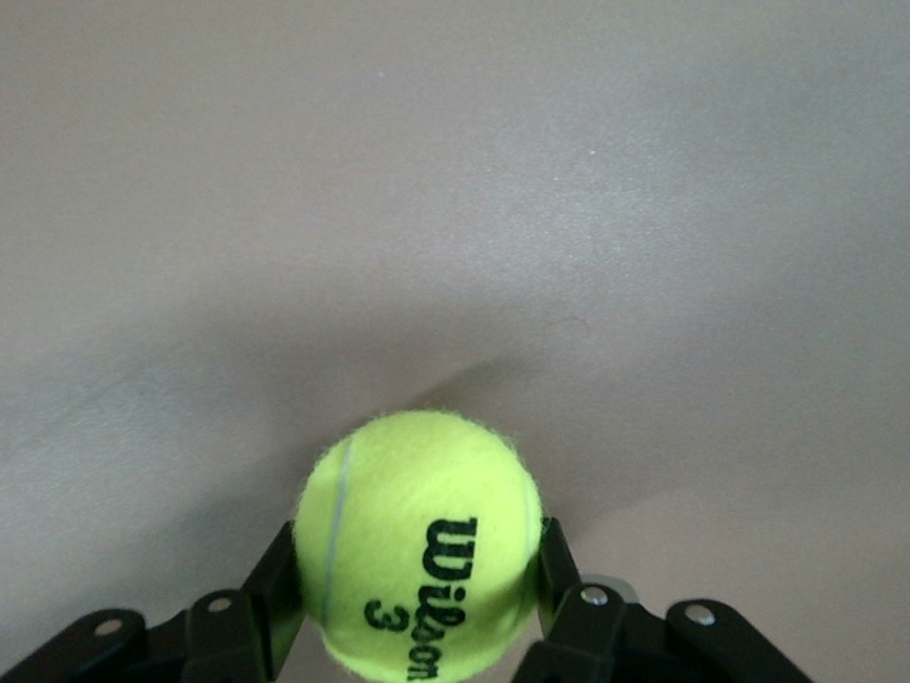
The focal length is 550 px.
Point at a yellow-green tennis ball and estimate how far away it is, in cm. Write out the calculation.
Position in the image: (418, 520)
Opposite edges: (296, 547), (538, 547)
Size in pixels = 538 - 296 = 242 px
Actual size ≈ 5.9 cm
Depth = focal length * actual size / size in pixels = 550 * 5.9 / 242 = 13.4 cm
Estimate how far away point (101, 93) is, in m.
0.170
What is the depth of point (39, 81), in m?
0.170
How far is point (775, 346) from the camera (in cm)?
18.5
